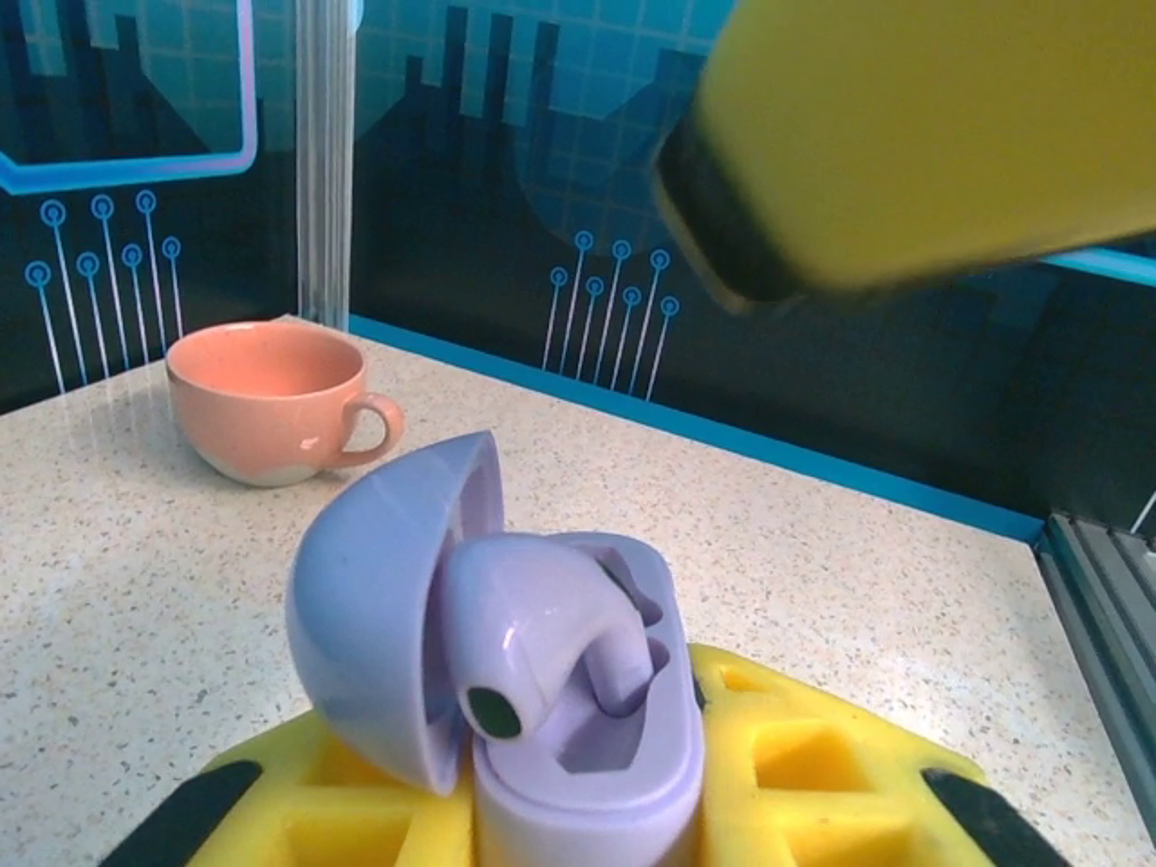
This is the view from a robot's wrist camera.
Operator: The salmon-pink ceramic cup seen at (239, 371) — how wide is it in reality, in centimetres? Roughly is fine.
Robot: 11 cm
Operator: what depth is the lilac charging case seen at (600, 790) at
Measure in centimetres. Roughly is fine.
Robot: 5 cm
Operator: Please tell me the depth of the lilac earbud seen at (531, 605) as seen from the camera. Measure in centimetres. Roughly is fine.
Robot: 6 cm
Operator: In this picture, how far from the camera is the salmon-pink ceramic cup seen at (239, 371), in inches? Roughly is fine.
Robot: 19 in
